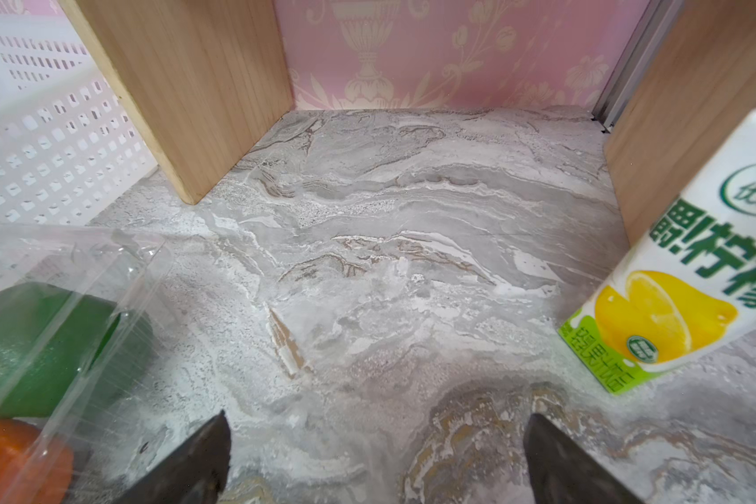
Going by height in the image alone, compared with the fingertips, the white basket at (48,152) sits higher.
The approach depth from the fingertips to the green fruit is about 2.2 inches.
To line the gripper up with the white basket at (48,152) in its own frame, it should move 9.4 inches left and 2.2 inches up.
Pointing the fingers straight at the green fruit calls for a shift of 6.8 inches left and 0.1 inches up.
